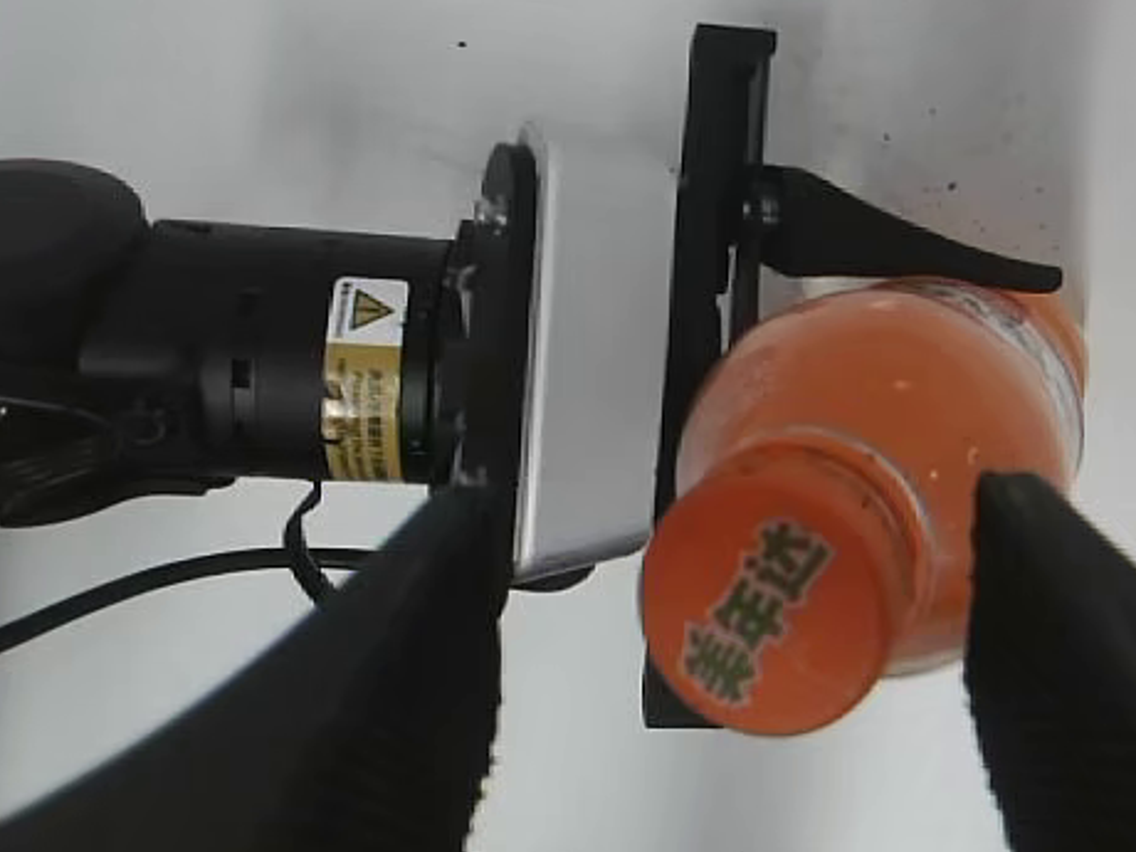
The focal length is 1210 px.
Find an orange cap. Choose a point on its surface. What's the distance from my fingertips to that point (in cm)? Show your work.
Where the fingertips would meet: at (737, 569), depth: about 12.1 cm
Orange cap: at (774, 566), depth: about 13.1 cm
Forward = object depth - fingertip depth = 13.1 - 12.1 = 1.0 cm
Right of the fingertips: about 0.4 cm
Down from the fingertips: about 0.2 cm
Straight-line distance = sqrt(forward^2 + right^2 + down^2) = sqrt(1.0^2 + 0.4^2 + 0.2^2) = 1.1 cm
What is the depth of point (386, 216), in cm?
40.7
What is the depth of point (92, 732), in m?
0.436
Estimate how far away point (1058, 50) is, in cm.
35.7
